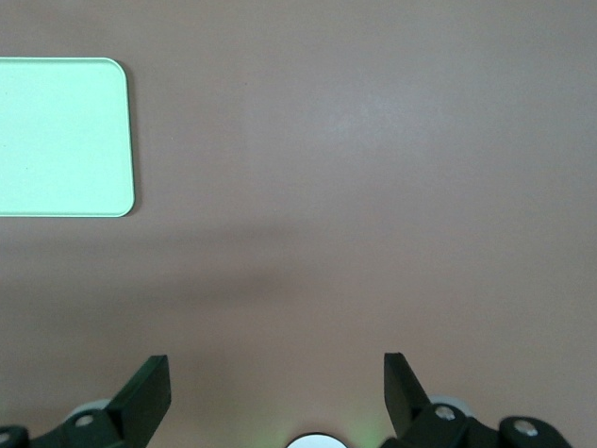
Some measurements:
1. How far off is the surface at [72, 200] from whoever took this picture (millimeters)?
About 645 mm.
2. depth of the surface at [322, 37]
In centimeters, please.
About 60 cm.
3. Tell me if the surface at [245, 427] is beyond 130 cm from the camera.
Nope.
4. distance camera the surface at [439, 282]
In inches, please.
About 26 in.
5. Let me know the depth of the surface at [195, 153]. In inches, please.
About 25 in.
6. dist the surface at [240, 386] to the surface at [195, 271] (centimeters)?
About 24 cm.
